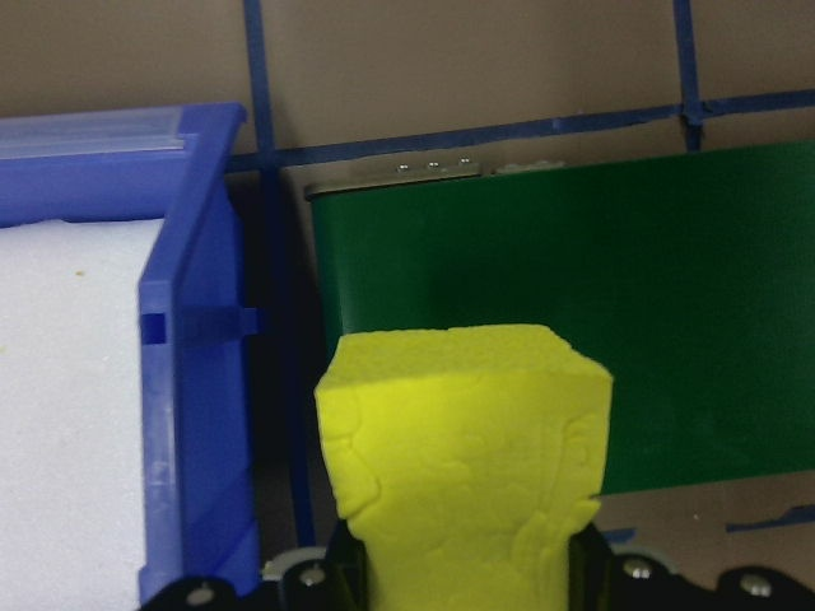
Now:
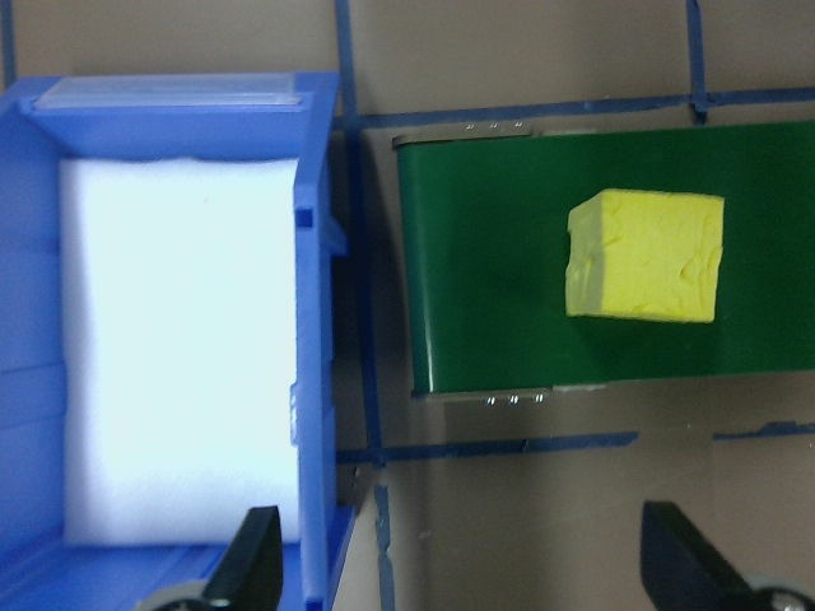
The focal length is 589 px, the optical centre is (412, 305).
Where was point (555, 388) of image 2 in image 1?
hidden
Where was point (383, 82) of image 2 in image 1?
[303, 108]
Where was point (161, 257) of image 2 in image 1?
[29, 345]
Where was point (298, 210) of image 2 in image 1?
[146, 315]
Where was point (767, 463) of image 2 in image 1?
[795, 554]
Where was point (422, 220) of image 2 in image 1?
[344, 294]
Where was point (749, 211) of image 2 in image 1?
[766, 263]
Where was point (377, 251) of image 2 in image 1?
[306, 317]
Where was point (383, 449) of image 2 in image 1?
hidden
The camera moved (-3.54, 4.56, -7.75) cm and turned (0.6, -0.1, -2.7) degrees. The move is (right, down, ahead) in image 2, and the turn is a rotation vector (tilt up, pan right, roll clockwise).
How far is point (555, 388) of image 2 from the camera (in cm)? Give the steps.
Match in image 1: hidden, so can't triangulate
Depth ≈ 34.5 cm
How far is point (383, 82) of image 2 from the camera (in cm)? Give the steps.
Match in image 1: (303, 108)
Lens distortion: small
Corrected for the turn = (303, 108) rotated by (-0.6, 0.1, 2.7) degrees = (314, 110)
Parallax in x = 314 - 383 = -69 px
Pixels from centre = 314 - 412 = -98 px
Depth = (focal length * move right - pixels from centre * move ahead) / parallax = (589 * (-3.54) - (-98) * (-7.75)) / (-69) = (-2085.06 - 759.5) / (-69) = -2844.56 / (-69) = 41.2 cm
